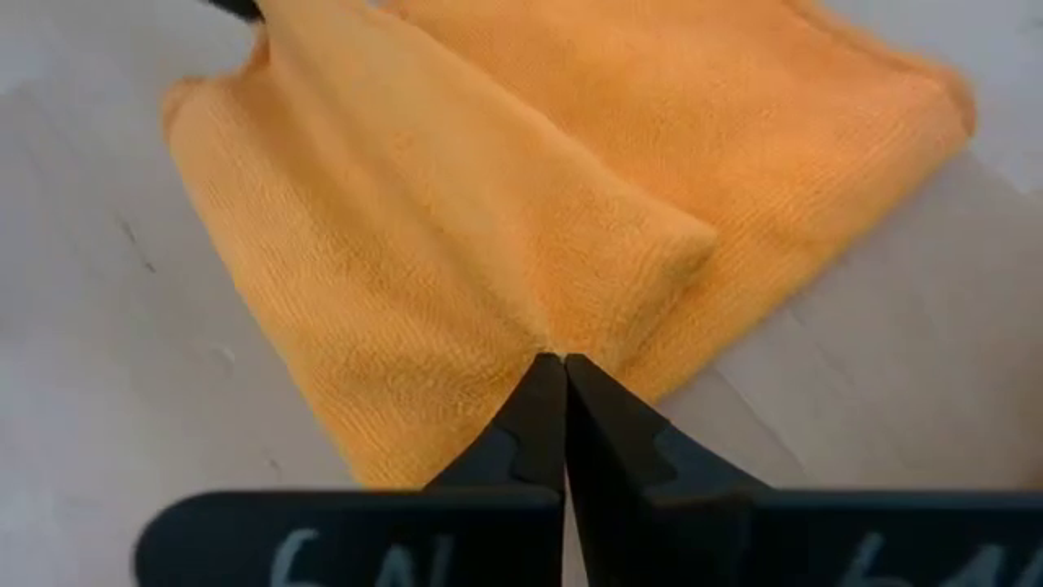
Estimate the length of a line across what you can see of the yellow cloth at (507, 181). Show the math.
True size ≈ 19.1 cm
Opposite edges: (234, 281), (878, 47)
Apparent size = √((878 − 234)² + (281 − 47)²) = 685 px
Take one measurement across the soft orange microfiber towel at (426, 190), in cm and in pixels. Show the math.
True size ≈ 9.6 cm
Opposite edges: (247, 304), (544, 117)
Apparent size = √((544 − 247)² + (304 − 117)²) = 351 px
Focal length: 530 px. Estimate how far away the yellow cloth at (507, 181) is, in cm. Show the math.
Depth = focal length × true size ÷ apparent size = 530 × 19.1 ÷ 685 = 14.8 cm
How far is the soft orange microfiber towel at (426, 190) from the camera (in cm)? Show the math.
Depth = focal length × true size ÷ apparent size = 530 × 9.6 ÷ 351 = 14.5 cm
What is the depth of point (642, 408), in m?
0.079
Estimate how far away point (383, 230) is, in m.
0.146
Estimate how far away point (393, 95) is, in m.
0.153
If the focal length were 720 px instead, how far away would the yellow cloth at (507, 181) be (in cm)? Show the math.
Depth = focal length × true size ÷ apparent size = 720 × 19.1 ÷ 685 = 20.1 cm
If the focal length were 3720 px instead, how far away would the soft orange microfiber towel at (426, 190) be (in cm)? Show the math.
Depth = focal length × true size ÷ apparent size = 3720 × 9.6 ÷ 351 = 101.7 cm
